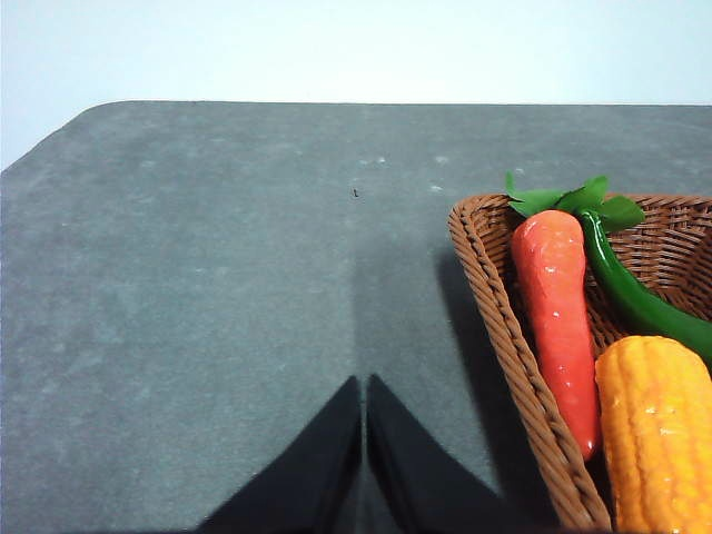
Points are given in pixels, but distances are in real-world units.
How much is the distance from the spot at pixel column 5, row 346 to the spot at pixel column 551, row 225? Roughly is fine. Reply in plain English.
Somewhere around 326 millimeters.
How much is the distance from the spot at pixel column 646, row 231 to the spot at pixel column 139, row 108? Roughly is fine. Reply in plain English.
Somewhere around 635 millimeters.
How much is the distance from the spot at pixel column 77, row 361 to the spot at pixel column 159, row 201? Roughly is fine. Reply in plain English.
Somewhere around 199 millimeters.
